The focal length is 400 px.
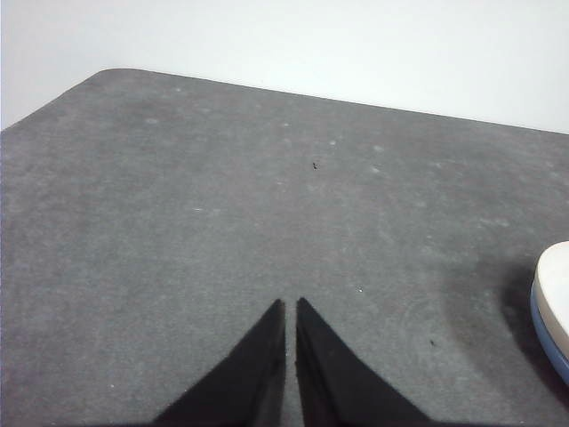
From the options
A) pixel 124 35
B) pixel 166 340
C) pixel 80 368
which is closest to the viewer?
pixel 80 368

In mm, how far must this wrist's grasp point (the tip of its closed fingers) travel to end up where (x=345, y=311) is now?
176

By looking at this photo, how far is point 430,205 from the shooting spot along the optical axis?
44.4 cm

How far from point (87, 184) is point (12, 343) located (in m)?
0.18

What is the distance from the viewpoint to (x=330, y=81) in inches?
27.54

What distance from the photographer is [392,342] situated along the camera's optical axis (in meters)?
0.27

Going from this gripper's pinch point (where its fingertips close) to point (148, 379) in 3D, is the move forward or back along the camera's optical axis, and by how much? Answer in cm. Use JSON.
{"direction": "forward", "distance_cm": 10.2}

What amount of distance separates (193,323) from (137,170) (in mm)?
212

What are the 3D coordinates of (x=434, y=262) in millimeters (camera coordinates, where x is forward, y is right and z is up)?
(355, 125, -43)

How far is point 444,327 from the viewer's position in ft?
0.95

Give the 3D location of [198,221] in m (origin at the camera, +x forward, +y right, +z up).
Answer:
(0.356, -0.082, -0.006)

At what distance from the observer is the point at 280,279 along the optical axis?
1.011 ft

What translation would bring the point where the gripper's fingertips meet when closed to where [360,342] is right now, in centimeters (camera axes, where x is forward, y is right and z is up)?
(14.6, 4.5, -5.6)

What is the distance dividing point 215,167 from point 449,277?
260 millimetres

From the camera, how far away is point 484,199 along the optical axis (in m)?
0.47

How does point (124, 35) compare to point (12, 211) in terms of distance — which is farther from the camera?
point (124, 35)

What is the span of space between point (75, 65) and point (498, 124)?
74.6cm

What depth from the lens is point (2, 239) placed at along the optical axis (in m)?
0.30

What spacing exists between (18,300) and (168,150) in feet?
0.79

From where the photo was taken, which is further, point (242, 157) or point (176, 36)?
point (176, 36)

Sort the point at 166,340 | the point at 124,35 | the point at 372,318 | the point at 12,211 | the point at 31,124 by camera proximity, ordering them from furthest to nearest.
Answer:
1. the point at 124,35
2. the point at 31,124
3. the point at 12,211
4. the point at 372,318
5. the point at 166,340

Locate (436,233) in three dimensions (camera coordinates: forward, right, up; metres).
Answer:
(0.397, 0.142, -0.019)

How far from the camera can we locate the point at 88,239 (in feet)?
1.03

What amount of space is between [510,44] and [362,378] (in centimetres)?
75.0

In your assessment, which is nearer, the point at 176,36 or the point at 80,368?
the point at 80,368

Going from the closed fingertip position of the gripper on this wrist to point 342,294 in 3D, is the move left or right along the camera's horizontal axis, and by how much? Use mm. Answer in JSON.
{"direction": "right", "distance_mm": 38}

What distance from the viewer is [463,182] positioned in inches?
19.82
